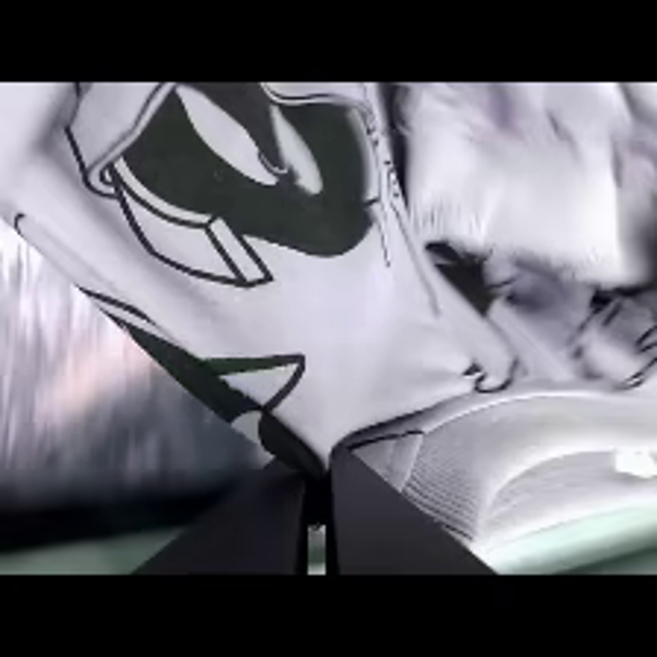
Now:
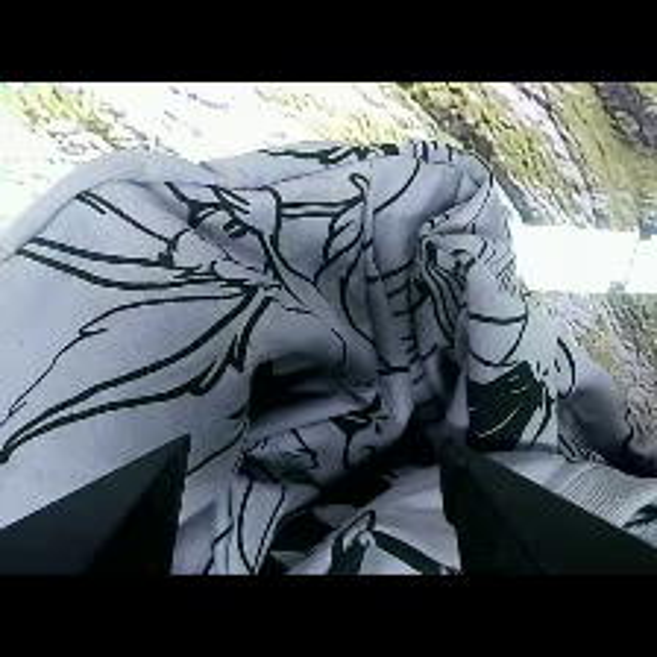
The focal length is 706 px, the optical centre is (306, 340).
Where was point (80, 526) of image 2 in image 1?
on the gripper
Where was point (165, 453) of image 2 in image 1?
on the gripper
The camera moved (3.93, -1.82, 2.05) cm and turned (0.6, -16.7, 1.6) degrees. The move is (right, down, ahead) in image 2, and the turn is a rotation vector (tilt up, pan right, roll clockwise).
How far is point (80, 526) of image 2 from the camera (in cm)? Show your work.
In image 1: it moves with the camera, so can't triangulate
Depth by eye: about 10.9 cm
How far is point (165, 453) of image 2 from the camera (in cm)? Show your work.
In image 1: it moves with the camera, so can't triangulate
Depth by eye: about 14.7 cm
